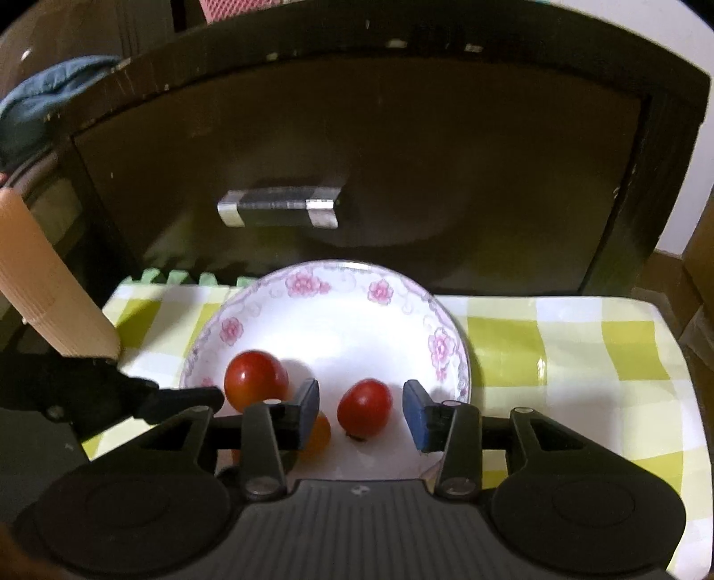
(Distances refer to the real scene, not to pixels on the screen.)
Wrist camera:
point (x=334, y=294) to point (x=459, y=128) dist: 0.149 meters
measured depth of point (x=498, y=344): 0.224 meters
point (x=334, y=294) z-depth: 0.253 meters
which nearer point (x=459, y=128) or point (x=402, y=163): point (x=459, y=128)
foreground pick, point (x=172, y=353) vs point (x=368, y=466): point (x=368, y=466)
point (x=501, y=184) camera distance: 0.180 meters
